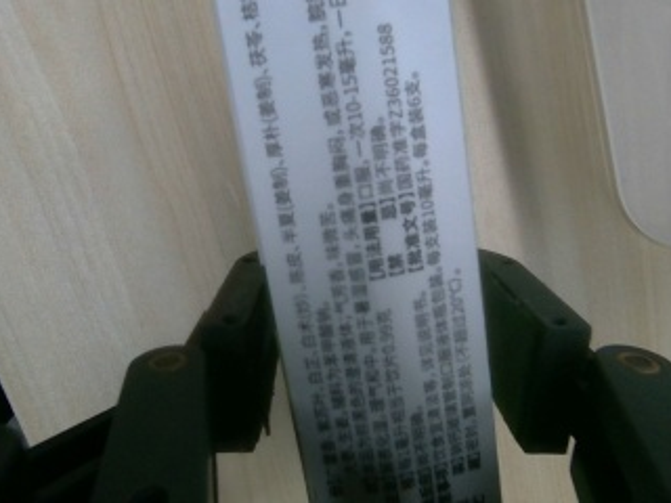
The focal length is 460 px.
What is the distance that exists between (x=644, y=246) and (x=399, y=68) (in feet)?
0.494

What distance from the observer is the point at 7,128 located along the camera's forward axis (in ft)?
0.453

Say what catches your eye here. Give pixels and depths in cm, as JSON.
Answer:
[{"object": "small printed box", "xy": [365, 260], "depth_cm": 5.7}]

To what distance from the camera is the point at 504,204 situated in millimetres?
155

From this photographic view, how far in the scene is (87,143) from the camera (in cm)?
14.1

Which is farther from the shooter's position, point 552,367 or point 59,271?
point 59,271

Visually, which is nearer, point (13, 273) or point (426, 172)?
point (426, 172)

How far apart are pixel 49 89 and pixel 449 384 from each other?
0.144m

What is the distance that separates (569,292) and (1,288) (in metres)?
0.195

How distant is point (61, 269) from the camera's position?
148 millimetres

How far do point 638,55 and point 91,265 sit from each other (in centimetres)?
18.9

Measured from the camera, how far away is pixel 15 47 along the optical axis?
134mm

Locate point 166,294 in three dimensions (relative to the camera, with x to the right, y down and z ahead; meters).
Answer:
(-0.057, 0.014, 0.153)

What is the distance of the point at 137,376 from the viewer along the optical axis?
0.066m

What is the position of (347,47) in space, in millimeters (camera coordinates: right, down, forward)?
(1, -23, 52)

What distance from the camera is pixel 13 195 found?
14.2cm

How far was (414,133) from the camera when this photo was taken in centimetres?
5.5

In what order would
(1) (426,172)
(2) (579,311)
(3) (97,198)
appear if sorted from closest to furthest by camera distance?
(1) (426,172)
(3) (97,198)
(2) (579,311)
